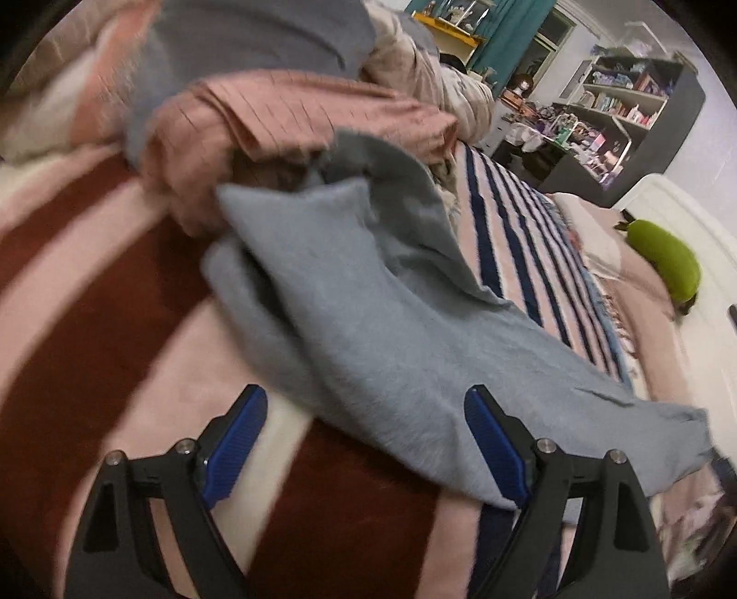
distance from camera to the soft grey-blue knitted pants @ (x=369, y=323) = 14 centimetres
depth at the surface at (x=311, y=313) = 12 centimetres
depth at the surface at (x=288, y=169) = 15 centimetres
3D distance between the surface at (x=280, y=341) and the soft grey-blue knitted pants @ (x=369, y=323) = 4 centimetres
